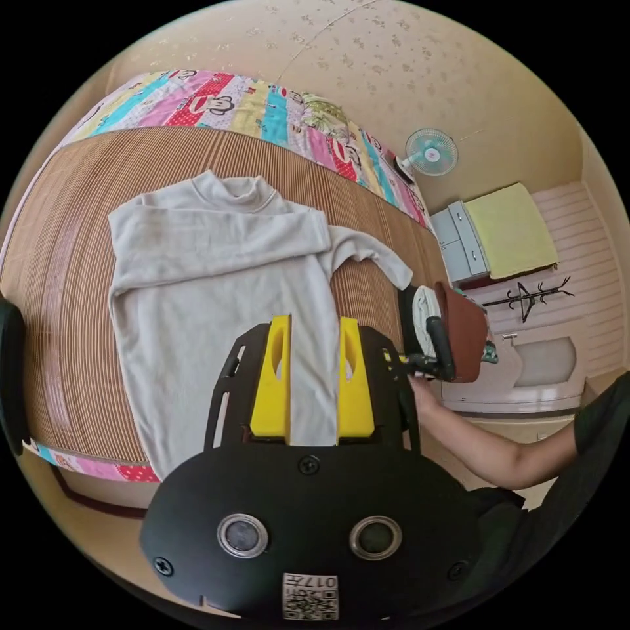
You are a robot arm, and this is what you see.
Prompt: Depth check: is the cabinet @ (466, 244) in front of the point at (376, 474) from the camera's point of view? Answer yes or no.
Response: no

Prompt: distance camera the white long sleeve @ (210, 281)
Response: 29.1 cm

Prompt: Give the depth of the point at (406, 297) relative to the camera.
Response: 64.2 cm

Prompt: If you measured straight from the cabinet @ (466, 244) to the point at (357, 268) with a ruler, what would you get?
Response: 197.5 cm

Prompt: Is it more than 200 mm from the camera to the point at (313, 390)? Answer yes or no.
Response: yes

